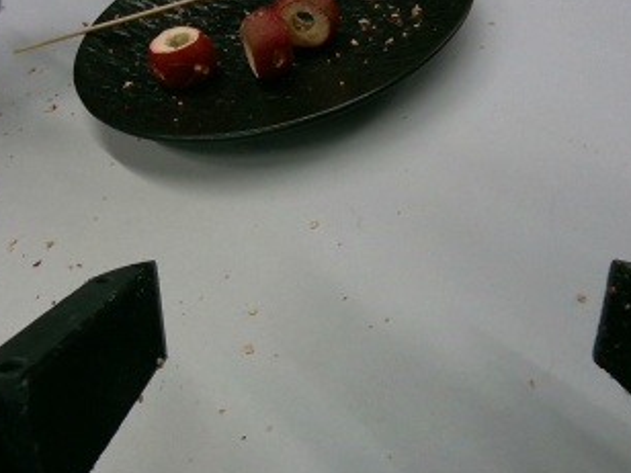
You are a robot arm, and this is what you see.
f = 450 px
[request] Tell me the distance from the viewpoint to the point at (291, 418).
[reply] 127 mm.
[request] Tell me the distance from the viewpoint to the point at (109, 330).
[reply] 74 mm.
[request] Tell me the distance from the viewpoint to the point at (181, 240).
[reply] 177 mm.
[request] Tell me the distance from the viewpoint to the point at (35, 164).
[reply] 229 mm.
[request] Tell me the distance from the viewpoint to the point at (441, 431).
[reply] 116 mm.
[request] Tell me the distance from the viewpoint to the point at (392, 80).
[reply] 170 mm.
